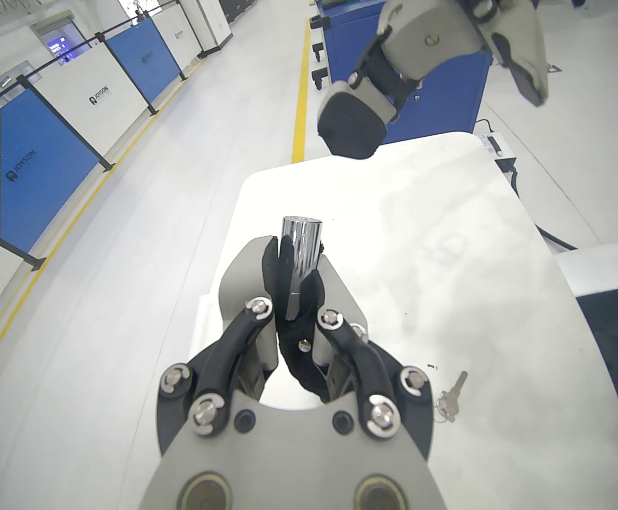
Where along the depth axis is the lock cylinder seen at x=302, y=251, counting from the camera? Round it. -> 11 centimeters
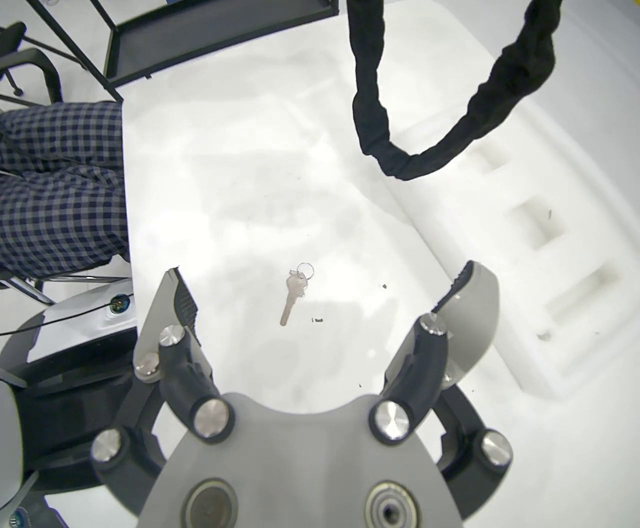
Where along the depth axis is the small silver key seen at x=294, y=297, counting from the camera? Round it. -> 27 centimeters
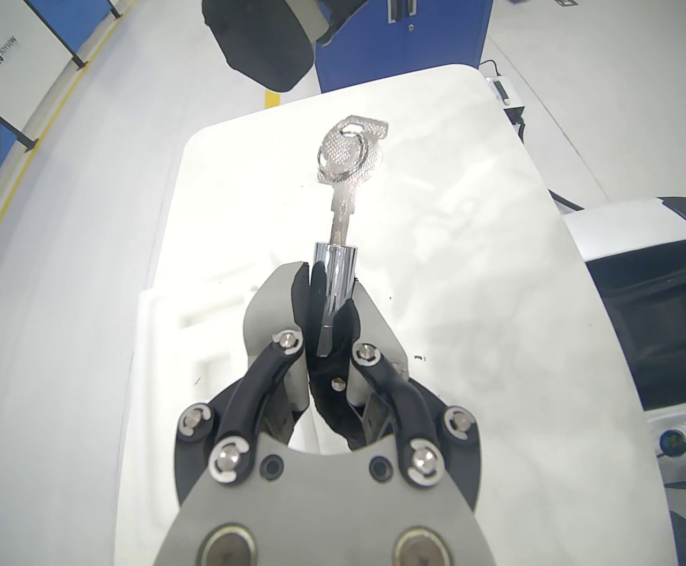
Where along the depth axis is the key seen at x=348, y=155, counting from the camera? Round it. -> 10 centimeters
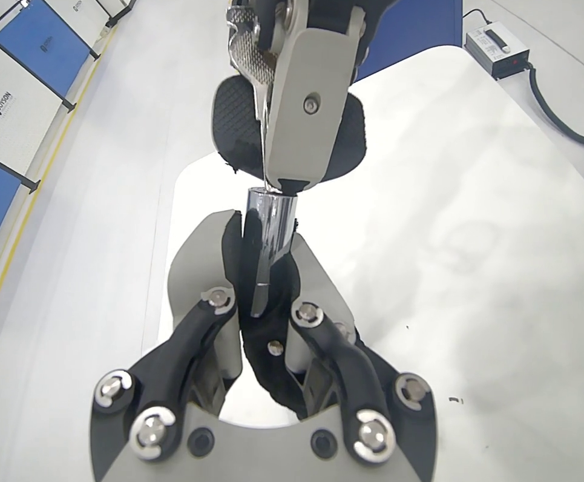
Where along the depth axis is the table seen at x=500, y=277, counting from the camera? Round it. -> 32 centimeters
